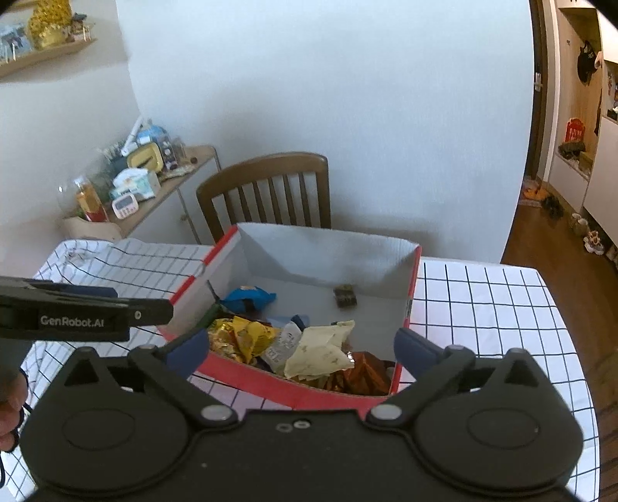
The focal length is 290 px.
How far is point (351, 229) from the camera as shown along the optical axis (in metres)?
1.243

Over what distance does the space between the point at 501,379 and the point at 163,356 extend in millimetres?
107

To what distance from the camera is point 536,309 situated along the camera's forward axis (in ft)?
1.133

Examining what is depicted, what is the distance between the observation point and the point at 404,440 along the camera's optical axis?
0.048m

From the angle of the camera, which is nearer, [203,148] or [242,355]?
[242,355]

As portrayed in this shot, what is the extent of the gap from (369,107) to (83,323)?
1020 mm

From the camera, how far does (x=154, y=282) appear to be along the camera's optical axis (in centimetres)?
53.3

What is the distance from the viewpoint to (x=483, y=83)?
0.701m

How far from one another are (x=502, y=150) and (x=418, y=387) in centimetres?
115.3

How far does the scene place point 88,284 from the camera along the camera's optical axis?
0.563m

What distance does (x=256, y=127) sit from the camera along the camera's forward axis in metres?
1.017

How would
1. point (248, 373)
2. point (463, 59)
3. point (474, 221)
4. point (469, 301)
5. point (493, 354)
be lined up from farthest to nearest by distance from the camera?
point (474, 221) > point (463, 59) > point (469, 301) > point (493, 354) > point (248, 373)

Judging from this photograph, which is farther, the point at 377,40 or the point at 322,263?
the point at 377,40

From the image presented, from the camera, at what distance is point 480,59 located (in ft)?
2.119

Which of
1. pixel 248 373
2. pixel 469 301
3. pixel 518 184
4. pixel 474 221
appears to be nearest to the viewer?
pixel 248 373

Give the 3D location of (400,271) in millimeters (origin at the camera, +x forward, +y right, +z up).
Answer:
(380, 133, -11)

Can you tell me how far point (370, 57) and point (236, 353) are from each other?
95.1 centimetres

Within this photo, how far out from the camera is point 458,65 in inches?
27.13

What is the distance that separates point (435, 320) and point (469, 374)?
0.336 m

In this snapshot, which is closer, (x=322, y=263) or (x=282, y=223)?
(x=322, y=263)

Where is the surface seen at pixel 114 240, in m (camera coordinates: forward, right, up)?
(0.662, -0.518, 0.062)

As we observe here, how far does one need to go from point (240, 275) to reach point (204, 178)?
727 mm

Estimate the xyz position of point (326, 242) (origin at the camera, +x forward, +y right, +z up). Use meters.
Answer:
(0.400, 0.032, 0.029)
